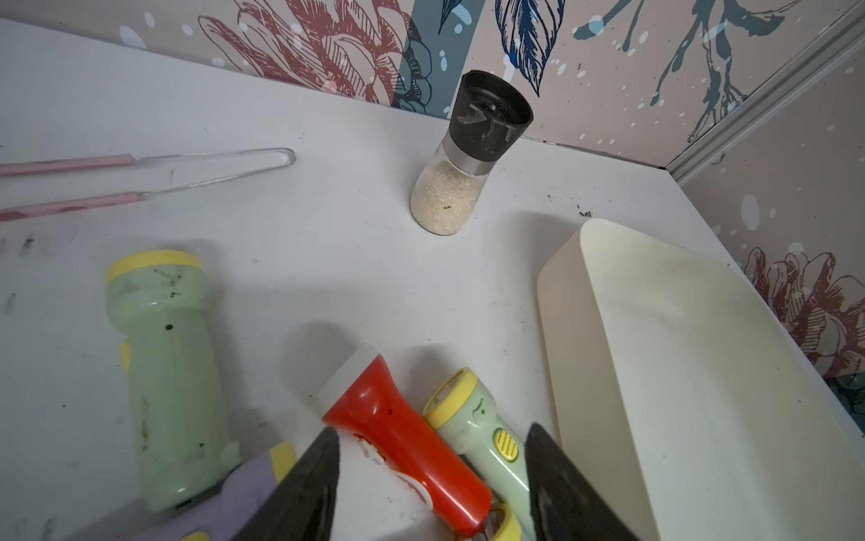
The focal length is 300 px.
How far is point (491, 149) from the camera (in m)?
0.233
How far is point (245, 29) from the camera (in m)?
0.331
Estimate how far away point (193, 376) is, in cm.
15.5
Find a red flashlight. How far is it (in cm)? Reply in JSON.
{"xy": [407, 450], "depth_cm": 17.5}
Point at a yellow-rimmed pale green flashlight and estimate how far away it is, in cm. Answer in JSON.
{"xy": [477, 431], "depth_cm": 19.2}
